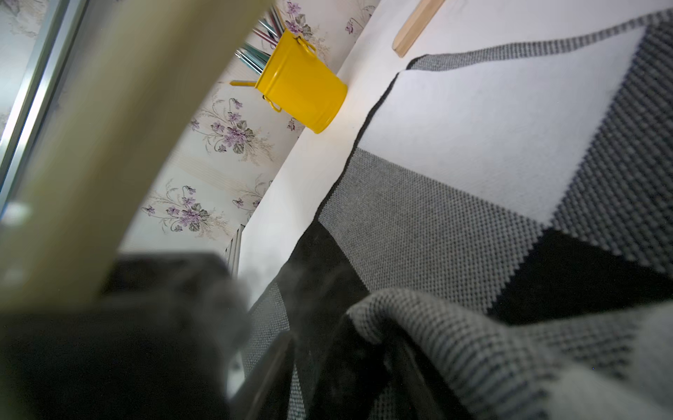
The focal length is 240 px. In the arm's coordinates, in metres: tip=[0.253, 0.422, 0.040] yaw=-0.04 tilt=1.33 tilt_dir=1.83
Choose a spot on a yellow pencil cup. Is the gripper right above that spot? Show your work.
Yellow pencil cup: at (298, 83)
Spot straight below the gripper: (340, 343)
Error right in the image ≈ -0.071 m
Error up in the image ≈ 0.329 m
Image right, in the arm's axes = (cos(yaw), sin(yaw)) = (cos(-0.04), sin(-0.04)) = (0.999, -0.040)
Image up, in the arm's axes = (-sin(yaw), cos(yaw)) = (0.040, 0.999)
Move = error right × image right + error up × image up = -0.071 × (0.999, -0.040) + 0.329 × (0.040, 0.999) = (-0.058, 0.332) m
Goal = tip + move = (0.253, 0.422) + (-0.058, 0.332) = (0.195, 0.754) m
Length of the move = √((-0.058)² + 0.332²) = 0.337 m
Lined up (within 0.02 m)? 0.337 ≥ 0.02, so no
